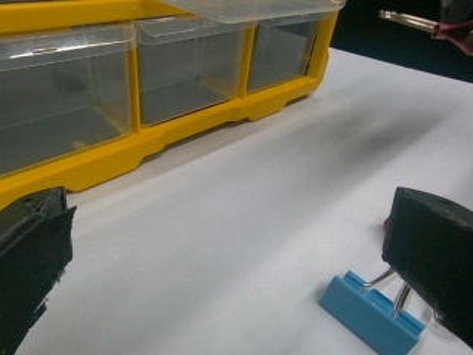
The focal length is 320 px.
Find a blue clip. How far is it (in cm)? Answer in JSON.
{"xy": [358, 305], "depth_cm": 15.4}
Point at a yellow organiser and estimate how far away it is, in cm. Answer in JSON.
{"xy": [31, 85], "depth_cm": 18.4}
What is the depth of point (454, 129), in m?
0.348
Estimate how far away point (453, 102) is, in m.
0.408
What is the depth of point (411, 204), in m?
0.071
